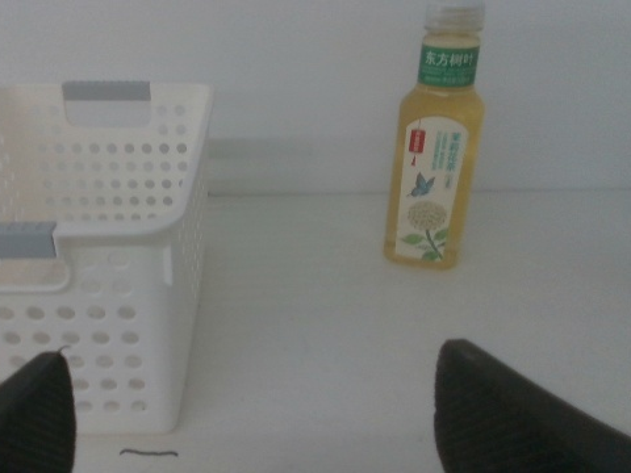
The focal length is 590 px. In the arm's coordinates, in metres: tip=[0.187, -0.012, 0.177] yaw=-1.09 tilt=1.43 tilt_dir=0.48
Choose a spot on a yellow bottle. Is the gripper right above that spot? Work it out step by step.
Yellow bottle: at (435, 145)
Where the gripper would land: below the picture
Error right in the picture: about 0.148 m
Error up in the picture: about 0.335 m
Picture right, in the arm's axes = (cos(yaw), sin(yaw)) = (cos(-1.09), sin(-1.09)) = (0.462, -0.887)
Picture up, in the arm's axes = (-sin(yaw), cos(yaw)) = (0.887, 0.462)
Move = error right * picture right + error up * picture up = 0.148 * (0.462, -0.887) + 0.335 * (0.887, 0.462) = (0.366, 0.023) m
Goal = tip + move = (0.187, -0.012) + (0.366, 0.023) = (0.553, 0.011) m
Length of the move = sqrt(0.366^2 + 0.023^2) = 0.367 m
Lined up (within 0.02 m)? 0.367 >= 0.02, so no
